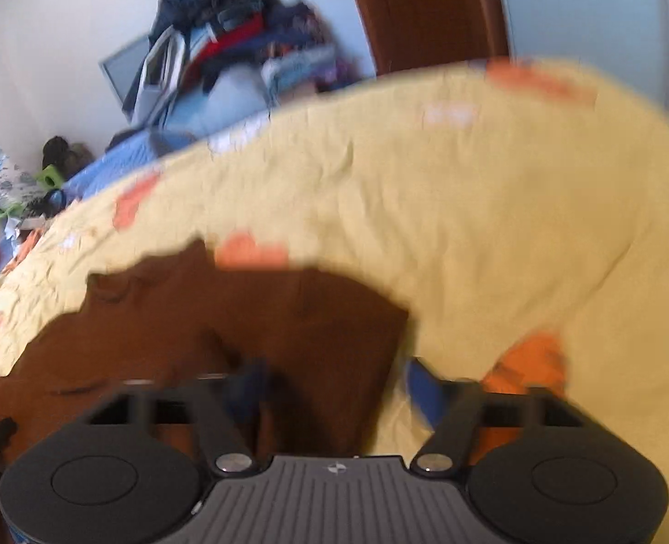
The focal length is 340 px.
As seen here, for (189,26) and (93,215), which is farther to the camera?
(189,26)

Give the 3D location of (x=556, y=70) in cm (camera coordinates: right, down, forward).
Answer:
(29.9, -27.7, 32.9)

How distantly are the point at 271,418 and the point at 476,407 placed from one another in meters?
0.091

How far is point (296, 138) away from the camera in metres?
0.360

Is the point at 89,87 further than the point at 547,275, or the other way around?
the point at 89,87

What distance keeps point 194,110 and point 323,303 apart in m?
1.727

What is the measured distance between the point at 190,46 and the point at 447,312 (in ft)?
5.929

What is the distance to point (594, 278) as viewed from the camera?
14.5cm

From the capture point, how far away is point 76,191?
2.497ft

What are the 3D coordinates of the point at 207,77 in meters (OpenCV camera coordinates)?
(-0.644, -0.994, 1.445)

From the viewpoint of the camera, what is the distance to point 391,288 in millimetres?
185

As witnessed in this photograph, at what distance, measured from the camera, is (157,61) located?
1258 millimetres

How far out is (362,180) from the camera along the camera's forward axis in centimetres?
26.3

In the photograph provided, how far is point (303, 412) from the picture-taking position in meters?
0.143

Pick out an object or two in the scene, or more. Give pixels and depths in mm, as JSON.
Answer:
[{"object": "brown shirt", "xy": [247, 334], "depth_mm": 184}]

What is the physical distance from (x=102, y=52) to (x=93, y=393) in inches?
103.69

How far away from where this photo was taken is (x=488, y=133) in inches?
10.29

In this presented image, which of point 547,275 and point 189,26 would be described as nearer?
point 547,275
